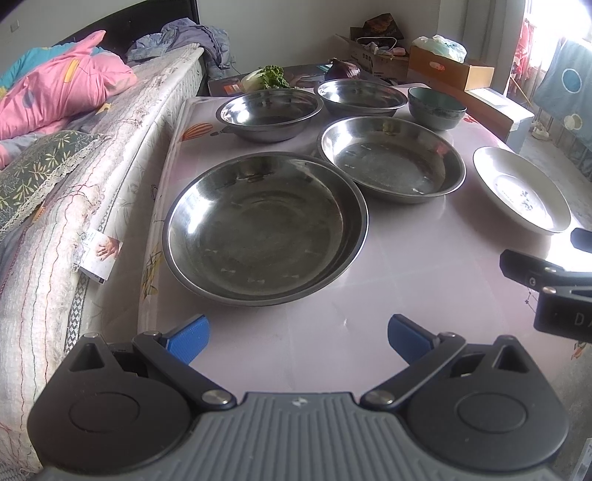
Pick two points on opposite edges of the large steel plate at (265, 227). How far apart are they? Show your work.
Actual size: about 18.9 cm
Edges: (165, 249), (366, 209)
Apparent size = sqrt((366 - 165)^2 + (249 - 209)^2) = 205 px
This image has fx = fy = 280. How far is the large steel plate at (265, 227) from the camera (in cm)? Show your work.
Distance from the camera = focal length * actual size / apparent size = 280 * 18.9 / 205 = 25.8 cm
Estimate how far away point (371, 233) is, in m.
0.277
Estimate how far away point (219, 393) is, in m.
0.061
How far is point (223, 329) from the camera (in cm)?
22.0
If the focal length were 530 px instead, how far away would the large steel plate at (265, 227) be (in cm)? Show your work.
Distance from the camera = focal length * actual size / apparent size = 530 * 18.9 / 205 = 48.9 cm
